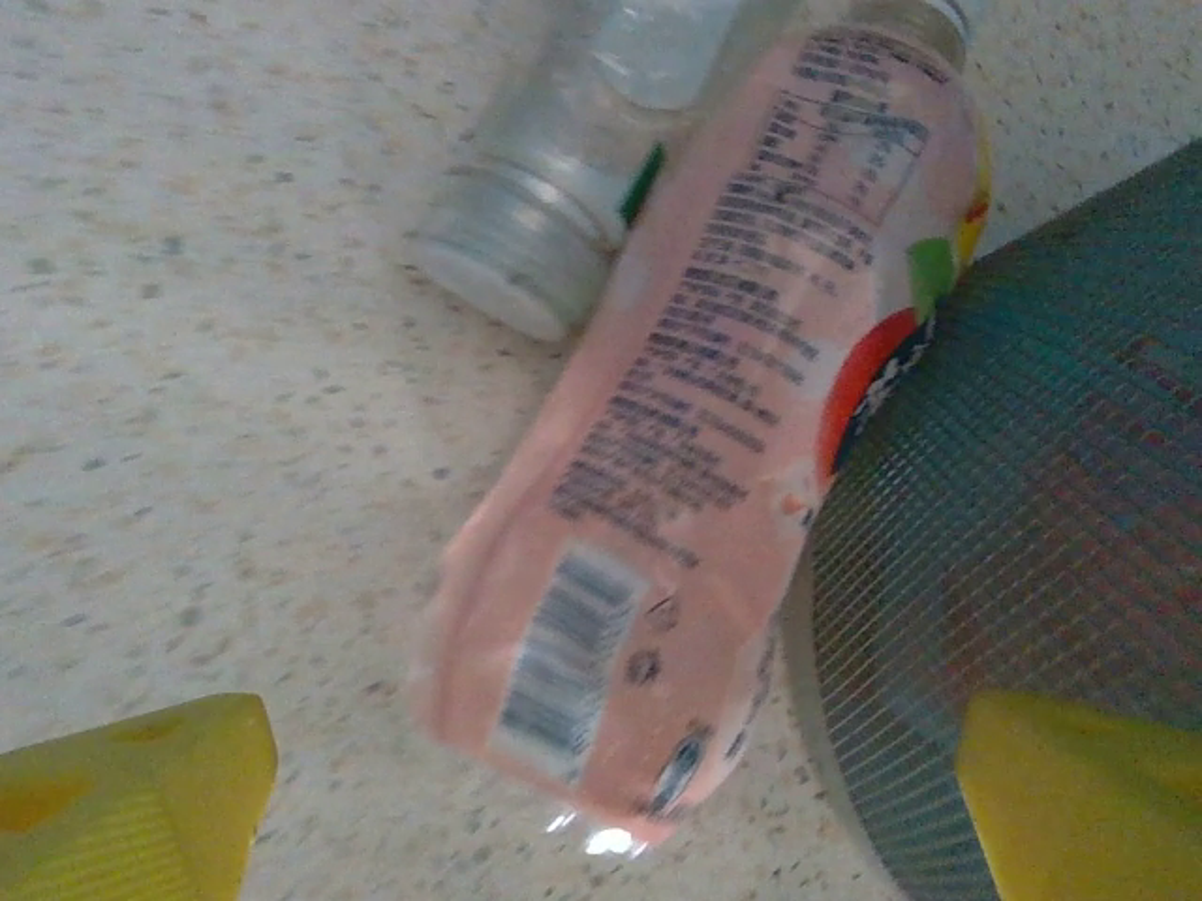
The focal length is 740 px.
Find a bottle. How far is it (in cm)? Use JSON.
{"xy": [594, 661], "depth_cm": 12.4}
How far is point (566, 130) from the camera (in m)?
0.162
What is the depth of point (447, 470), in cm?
17.7
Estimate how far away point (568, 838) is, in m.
0.176
